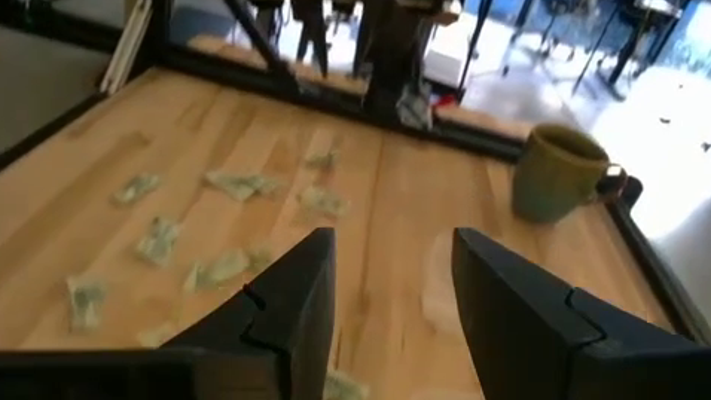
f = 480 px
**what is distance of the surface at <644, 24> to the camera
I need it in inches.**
Around 148.5 in.

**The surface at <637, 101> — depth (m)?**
The depth is 3.899 m.

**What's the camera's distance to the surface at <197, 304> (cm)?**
Around 41.2 cm.

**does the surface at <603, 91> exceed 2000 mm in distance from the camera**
yes

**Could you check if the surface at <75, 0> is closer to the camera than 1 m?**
no

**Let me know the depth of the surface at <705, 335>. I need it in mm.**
Roughly 510 mm from the viewpoint.

